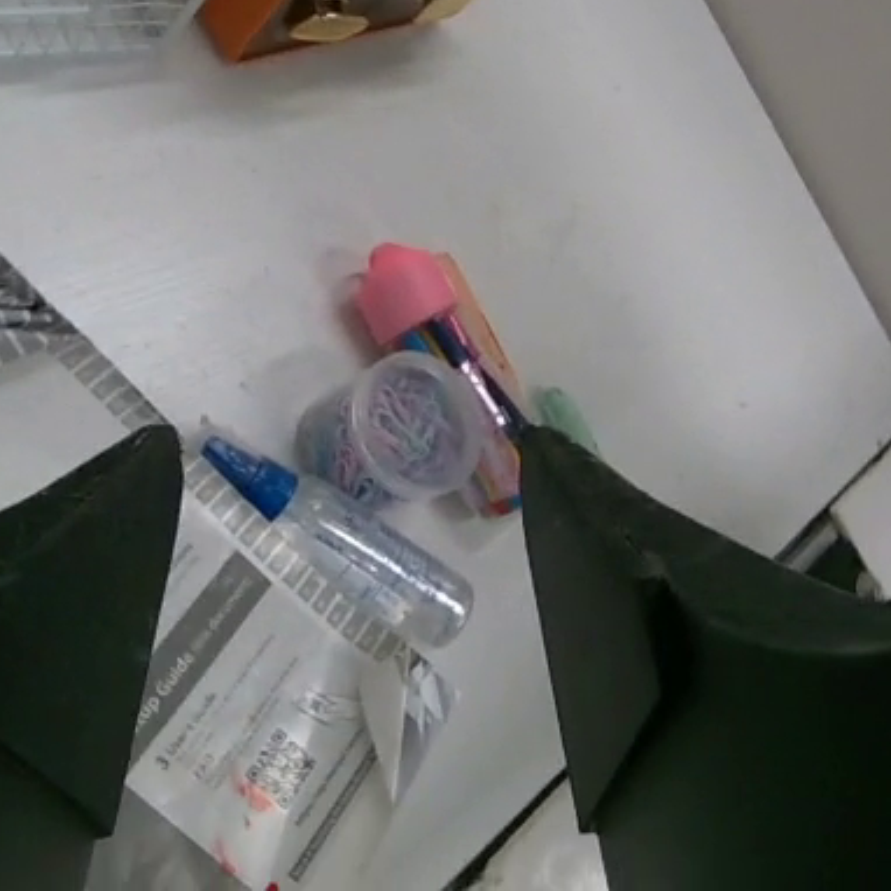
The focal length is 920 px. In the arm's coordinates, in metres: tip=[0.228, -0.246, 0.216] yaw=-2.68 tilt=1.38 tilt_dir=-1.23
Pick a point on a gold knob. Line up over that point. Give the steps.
Gold knob: pixel (323, 22)
Going straight down, the gripper lands at: (32, 623)
Error right in the picture ≈ 0.077 m
Error up in the picture ≈ 0.273 m
Picture right, in the arm's axes = (cos(yaw), sin(yaw)) = (cos(-2.68), sin(-2.68)) = (-0.895, -0.445)
Picture up, in the arm's axes = (-sin(yaw), cos(yaw)) = (0.445, -0.895)
Move = error right × picture right + error up × picture up = 0.077 × (-0.895, -0.445) + 0.273 × (0.445, -0.895) = (0.053, -0.279) m
Goal = tip + move = (0.228, -0.246) + (0.053, -0.279) = (0.281, -0.525) m
Distance to move = √(0.053² + (-0.279)²) = 0.284 m
Lined up already (within 0.02 m)? 0.284 ≥ 0.02, so no
